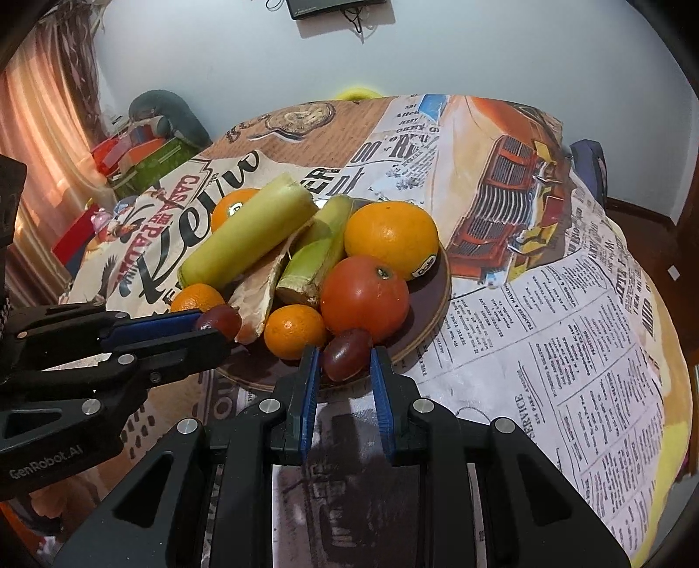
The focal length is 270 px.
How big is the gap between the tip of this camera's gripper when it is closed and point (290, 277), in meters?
0.060

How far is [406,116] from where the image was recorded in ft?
1.188

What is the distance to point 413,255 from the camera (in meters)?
0.158

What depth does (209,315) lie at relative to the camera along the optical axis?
0.391 ft

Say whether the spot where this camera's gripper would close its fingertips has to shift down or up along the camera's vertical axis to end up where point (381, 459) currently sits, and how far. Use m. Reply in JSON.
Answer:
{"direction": "down", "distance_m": 0.048}

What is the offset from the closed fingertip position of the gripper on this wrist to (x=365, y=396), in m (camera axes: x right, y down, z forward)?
(0.011, 0.021, 0.008)

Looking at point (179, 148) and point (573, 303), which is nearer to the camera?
point (573, 303)

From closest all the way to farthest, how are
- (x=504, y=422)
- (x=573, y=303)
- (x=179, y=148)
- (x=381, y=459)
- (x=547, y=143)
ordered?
(x=504, y=422)
(x=381, y=459)
(x=573, y=303)
(x=547, y=143)
(x=179, y=148)

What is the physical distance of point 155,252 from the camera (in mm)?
271

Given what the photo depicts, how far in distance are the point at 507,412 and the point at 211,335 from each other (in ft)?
0.494

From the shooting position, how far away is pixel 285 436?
69mm

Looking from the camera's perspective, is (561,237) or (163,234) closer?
(561,237)

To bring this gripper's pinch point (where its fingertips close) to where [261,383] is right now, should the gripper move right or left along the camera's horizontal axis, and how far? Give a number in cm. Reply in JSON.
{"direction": "left", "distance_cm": 4.3}

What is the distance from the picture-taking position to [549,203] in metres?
0.201

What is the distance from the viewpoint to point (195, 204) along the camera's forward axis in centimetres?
30.4

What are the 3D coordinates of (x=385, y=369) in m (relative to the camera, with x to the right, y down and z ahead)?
(0.017, 0.031, 0.100)

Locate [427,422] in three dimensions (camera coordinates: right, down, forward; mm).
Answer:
(25, 39, 70)

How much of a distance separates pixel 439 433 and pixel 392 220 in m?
0.128

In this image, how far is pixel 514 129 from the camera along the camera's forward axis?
27.0 centimetres

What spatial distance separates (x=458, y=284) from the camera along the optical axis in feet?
0.568

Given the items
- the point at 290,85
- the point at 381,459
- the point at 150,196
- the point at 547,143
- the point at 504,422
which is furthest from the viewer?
the point at 290,85

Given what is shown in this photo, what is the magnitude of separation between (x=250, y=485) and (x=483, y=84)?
4.323ft

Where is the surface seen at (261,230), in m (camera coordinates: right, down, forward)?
(-0.049, -0.036, 0.158)

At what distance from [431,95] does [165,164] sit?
1.393 meters

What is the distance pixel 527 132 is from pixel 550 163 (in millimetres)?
66

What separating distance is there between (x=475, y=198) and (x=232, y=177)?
0.308 m
